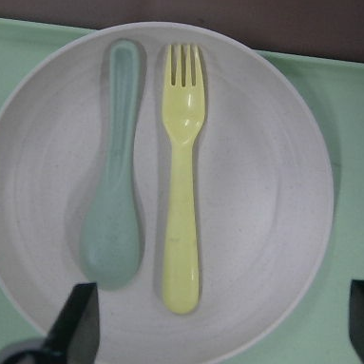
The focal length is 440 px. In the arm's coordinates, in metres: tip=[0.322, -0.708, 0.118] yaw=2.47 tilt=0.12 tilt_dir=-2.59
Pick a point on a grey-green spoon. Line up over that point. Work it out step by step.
Grey-green spoon: pixel (116, 193)
Going straight down, the gripper lands at: (203, 233)
Offset right in the picture ~ -0.052 m
Offset up in the picture ~ 0.027 m
Picture right, in the arm's axes = (cos(yaw), sin(yaw)) = (cos(2.47), sin(2.47)) = (-0.783, 0.622)
Picture up, in the arm's axes = (-sin(yaw), cos(yaw)) = (-0.622, -0.783)
Move = offset right * picture right + offset up * picture up = -0.052 * (-0.783, 0.622) + 0.027 * (-0.622, -0.783) = (0.024, -0.053) m
New position = tip + move = (0.322, -0.708) + (0.024, -0.053) = (0.346, -0.761) m
Distance to move = sqrt(0.024**2 + (-0.053)**2) = 0.058 m
Lined up already (within 0.02 m)? 0.058 >= 0.02, so no
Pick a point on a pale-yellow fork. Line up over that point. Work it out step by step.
Pale-yellow fork: pixel (184, 183)
Going straight down, the gripper lands at: (203, 233)
Offset right in the picture ~ -0.011 m
Offset up in the picture ~ 0.032 m
Picture right, in the arm's axes = (cos(yaw), sin(yaw)) = (cos(2.47), sin(2.47)) = (-0.783, 0.622)
Picture up, in the arm's axes = (-sin(yaw), cos(yaw)) = (-0.622, -0.783)
Move = offset right * picture right + offset up * picture up = -0.011 * (-0.783, 0.622) + 0.032 * (-0.622, -0.783) = (-0.011, -0.032) m
New position = tip + move = (0.322, -0.708) + (-0.011, -0.032) = (0.311, -0.740) m
Distance to move = sqrt((-0.011)**2 + (-0.032)**2) = 0.034 m
Lined up already (within 0.02 m)? 0.034 >= 0.02, so no
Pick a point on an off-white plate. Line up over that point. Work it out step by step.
Off-white plate: pixel (263, 193)
Going straight down, the gripper lands at: (203, 233)
Offset right in the picture ~ 0.037 m
Offset up in the picture ~ 0.024 m
Picture right, in the arm's axes = (cos(yaw), sin(yaw)) = (cos(2.47), sin(2.47)) = (-0.783, 0.622)
Picture up, in the arm's axes = (-sin(yaw), cos(yaw)) = (-0.622, -0.783)
Move = offset right * picture right + offset up * picture up = 0.037 * (-0.783, 0.622) + 0.024 * (-0.622, -0.783) = (-0.044, 0.004) m
New position = tip + move = (0.322, -0.708) + (-0.044, 0.004) = (0.278, -0.704) m
Distance to move = sqrt((-0.044)**2 + 0.004**2) = 0.044 m
Lined up already (within 0.02 m)? 0.044 >= 0.02, so no
